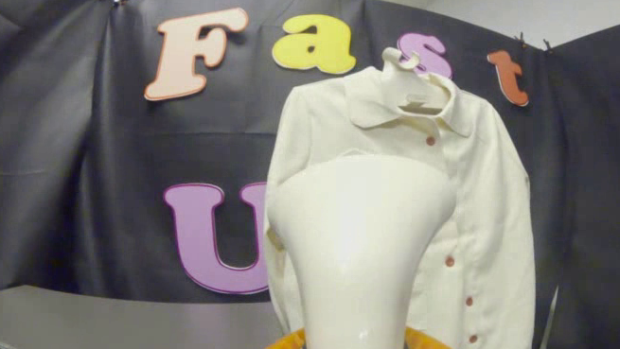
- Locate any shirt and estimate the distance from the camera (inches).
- (465, 222), 15.5 inches
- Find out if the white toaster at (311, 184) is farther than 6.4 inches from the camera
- The camera can't see the white toaster from here.
